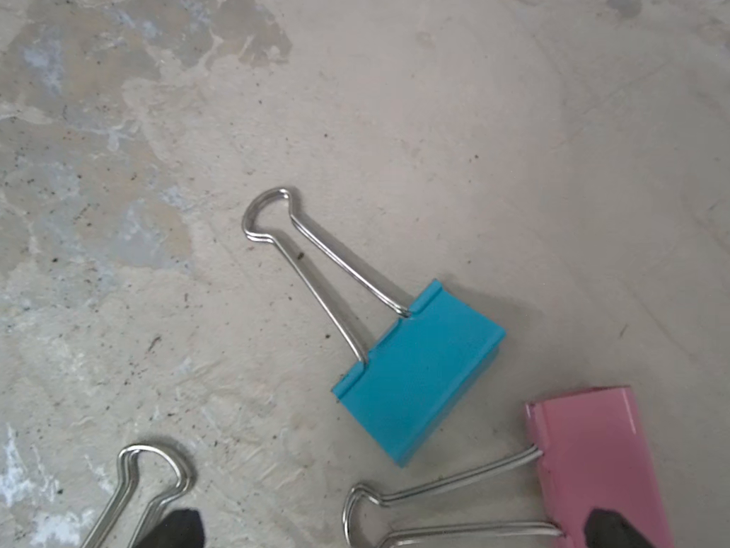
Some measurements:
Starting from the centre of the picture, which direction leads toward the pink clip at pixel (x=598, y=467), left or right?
Right.

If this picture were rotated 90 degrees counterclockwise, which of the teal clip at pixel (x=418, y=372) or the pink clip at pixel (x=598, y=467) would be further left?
The teal clip.

